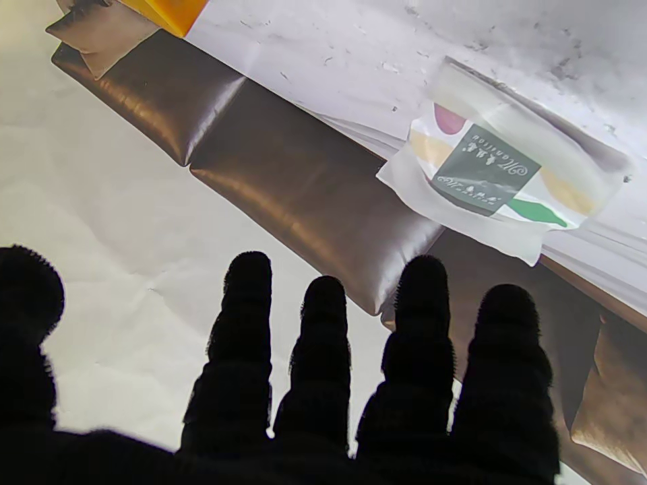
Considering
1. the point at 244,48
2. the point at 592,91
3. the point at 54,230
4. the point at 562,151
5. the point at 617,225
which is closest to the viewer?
the point at 592,91

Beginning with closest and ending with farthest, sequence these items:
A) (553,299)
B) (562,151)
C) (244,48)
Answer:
(562,151) → (244,48) → (553,299)

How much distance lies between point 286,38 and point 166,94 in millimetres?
384

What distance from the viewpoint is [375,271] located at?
524 millimetres

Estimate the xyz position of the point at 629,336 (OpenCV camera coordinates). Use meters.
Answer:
(0.372, 0.115, 0.467)

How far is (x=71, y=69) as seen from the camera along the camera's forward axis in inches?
26.29

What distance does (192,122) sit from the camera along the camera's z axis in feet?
1.989

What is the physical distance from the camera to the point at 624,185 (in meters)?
0.219

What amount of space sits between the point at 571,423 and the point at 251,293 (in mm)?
526

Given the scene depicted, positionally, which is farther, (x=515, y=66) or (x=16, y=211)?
(x=16, y=211)

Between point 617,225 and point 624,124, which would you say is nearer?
point 624,124

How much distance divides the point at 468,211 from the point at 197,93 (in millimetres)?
540

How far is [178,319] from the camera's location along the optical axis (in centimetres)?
56.6

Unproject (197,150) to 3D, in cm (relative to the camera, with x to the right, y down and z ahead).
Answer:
(-21.0, -15.1, 59.6)

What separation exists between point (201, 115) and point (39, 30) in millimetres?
429

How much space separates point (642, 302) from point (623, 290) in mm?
22

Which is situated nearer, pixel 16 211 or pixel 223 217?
pixel 223 217

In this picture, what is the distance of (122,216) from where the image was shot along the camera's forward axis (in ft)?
1.980

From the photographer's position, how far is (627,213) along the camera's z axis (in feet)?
0.811

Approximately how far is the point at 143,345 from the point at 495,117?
1.897 feet

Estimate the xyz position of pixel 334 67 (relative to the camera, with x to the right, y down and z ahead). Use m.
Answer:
(0.009, -0.153, 0.324)

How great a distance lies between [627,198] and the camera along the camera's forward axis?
230 mm

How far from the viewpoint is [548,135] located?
0.647ft
